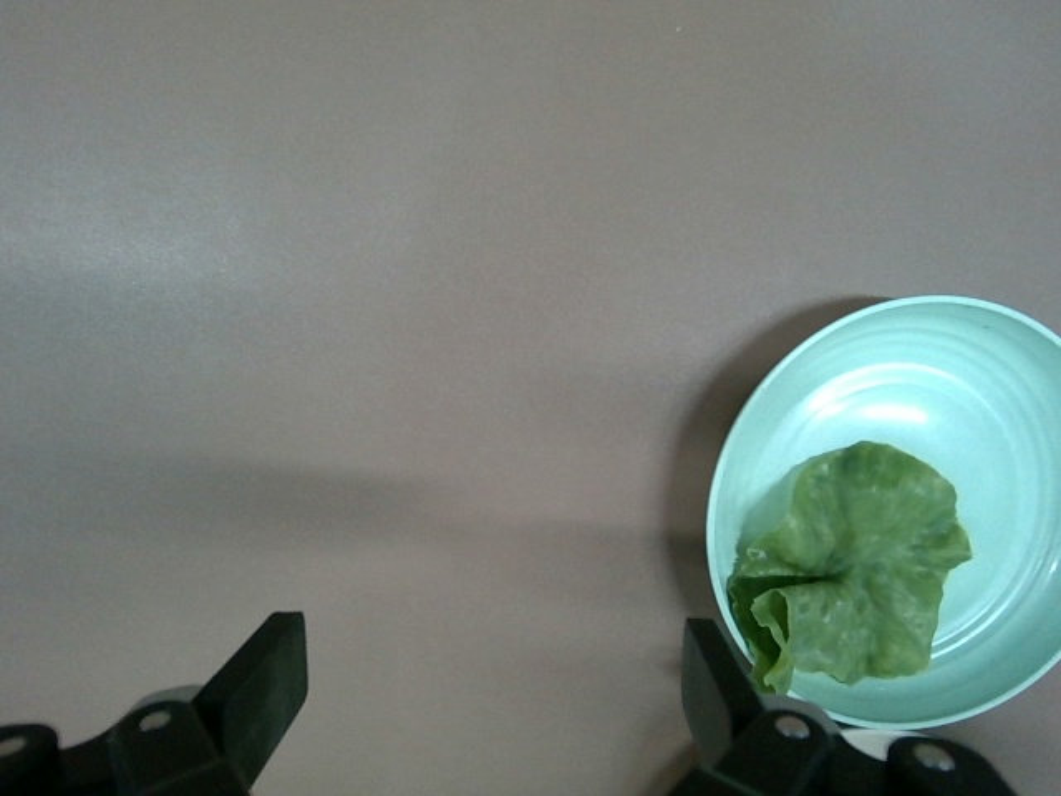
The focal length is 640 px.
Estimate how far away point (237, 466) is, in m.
0.280
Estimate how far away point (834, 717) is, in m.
0.286
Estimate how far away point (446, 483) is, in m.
0.289
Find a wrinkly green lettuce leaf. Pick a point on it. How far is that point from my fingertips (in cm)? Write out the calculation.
Where the fingertips would meet: pixel (495, 648), depth ≈ 16.4 cm
Wrinkly green lettuce leaf: pixel (849, 551), depth ≈ 29.5 cm
Ahead = object depth − fingertip depth = 29.5 − 16.4 = 13.1 cm
Right of the fingertips ≈ 15.5 cm
Down from the fingertips ≈ 0.5 cm
Total distance = √(ahead² + right² + down²) = √(13.1² + 15.5² + 0.5²) = 20.3 cm
